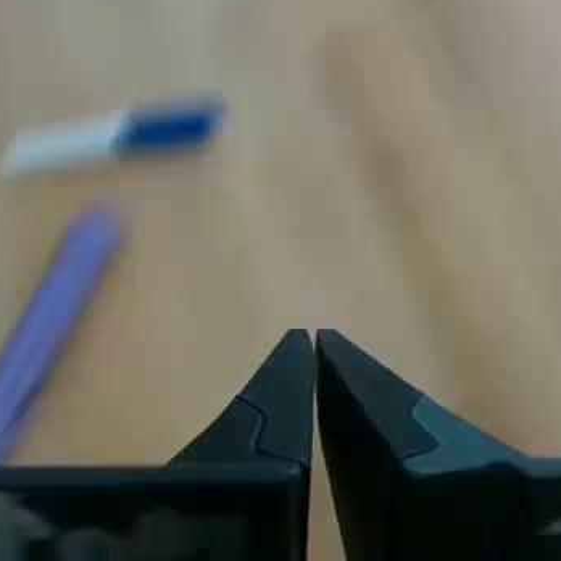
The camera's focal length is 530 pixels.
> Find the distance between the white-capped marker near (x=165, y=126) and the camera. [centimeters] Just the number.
21.5
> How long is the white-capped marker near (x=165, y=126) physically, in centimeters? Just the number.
9.3
